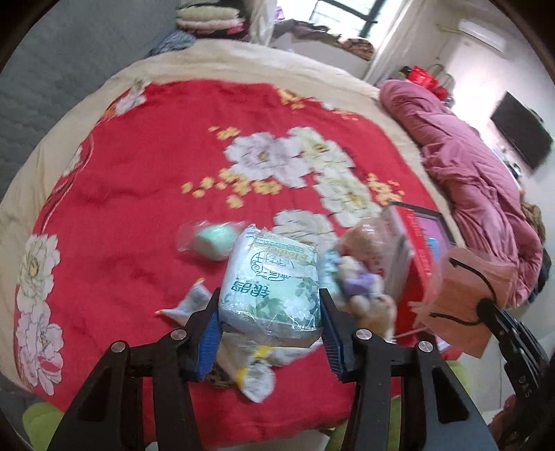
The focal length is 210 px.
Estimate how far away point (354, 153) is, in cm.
48.7
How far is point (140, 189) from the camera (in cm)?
26.4
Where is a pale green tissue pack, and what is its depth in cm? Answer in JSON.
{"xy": [269, 295], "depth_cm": 10.1}
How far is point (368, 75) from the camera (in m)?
2.091
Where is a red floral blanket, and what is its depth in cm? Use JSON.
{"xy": [174, 154], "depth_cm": 32.0}
